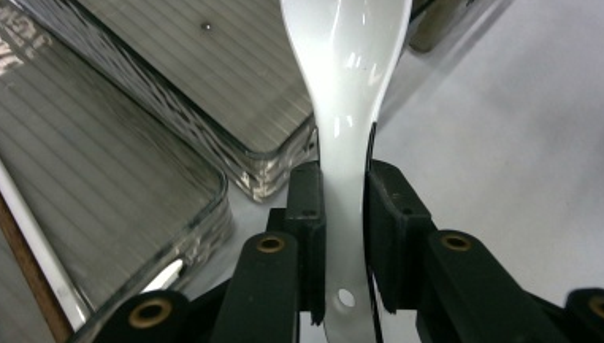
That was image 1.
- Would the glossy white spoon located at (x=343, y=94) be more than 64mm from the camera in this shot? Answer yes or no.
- Yes
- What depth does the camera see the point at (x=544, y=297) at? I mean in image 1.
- The point at (x=544, y=297) sits about 211mm away.
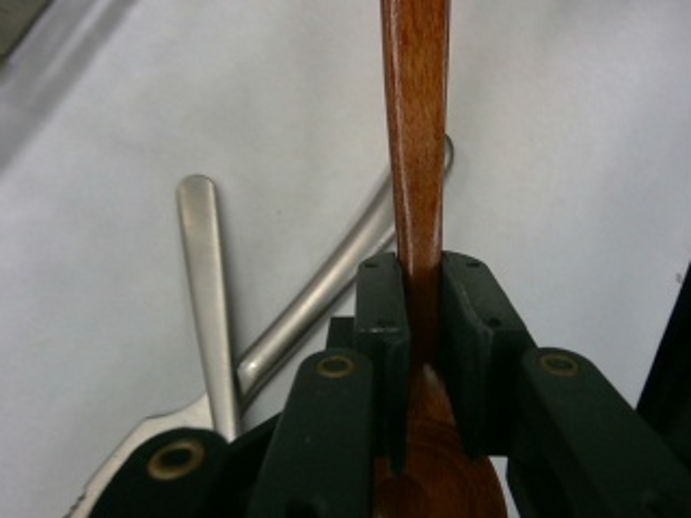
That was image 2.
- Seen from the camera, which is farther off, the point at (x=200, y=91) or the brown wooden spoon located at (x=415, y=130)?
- I think the point at (x=200, y=91).
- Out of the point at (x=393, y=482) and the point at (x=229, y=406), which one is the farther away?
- Farther: the point at (x=229, y=406)
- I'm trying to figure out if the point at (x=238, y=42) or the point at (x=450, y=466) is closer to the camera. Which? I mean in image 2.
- The point at (x=450, y=466) is closer.
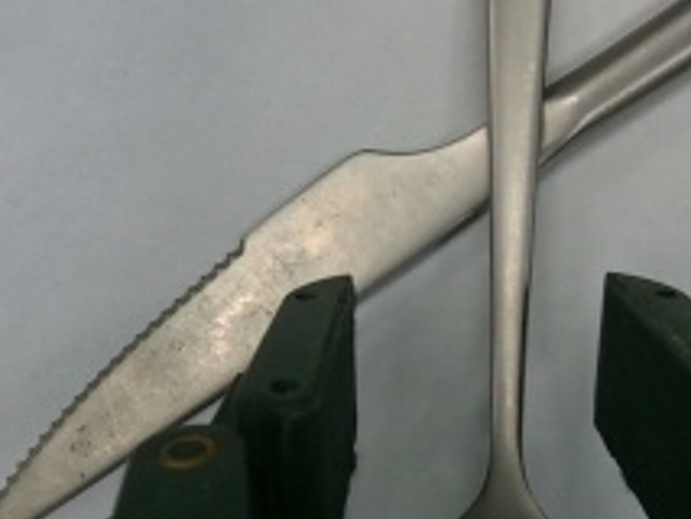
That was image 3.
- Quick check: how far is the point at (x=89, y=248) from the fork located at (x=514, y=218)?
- 73mm or so.
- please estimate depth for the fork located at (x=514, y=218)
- 117mm.
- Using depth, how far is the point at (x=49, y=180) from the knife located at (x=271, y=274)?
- That's roughly 41mm.
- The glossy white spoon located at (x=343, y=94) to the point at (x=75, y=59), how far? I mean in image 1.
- Close to 229mm.
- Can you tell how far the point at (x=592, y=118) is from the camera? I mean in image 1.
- Depth: 270mm.
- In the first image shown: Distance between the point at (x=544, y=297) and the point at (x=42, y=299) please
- Estimated: 288mm.
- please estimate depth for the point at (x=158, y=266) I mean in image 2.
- 159mm or so.
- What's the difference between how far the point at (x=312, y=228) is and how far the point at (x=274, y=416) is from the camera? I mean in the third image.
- About 53mm further away.
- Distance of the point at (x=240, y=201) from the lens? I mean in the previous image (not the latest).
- It's 164mm away.
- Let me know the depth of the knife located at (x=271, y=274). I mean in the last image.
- 122mm from the camera.
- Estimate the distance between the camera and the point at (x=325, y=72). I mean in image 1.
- I'd estimate 89mm.
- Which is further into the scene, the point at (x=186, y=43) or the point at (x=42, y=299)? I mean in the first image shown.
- The point at (x=186, y=43) is more distant.
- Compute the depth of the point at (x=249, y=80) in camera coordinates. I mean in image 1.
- Close to 245mm.
